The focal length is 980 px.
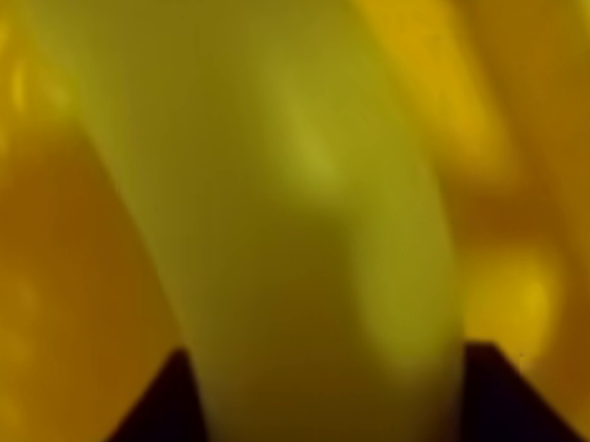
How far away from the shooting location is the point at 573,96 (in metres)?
0.258

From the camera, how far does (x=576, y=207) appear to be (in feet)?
0.868

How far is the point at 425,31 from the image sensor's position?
258 millimetres

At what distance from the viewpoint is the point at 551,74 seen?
257 mm

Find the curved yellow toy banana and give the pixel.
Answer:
(227, 189)

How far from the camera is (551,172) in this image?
0.264 metres

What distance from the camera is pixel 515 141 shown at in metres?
0.264
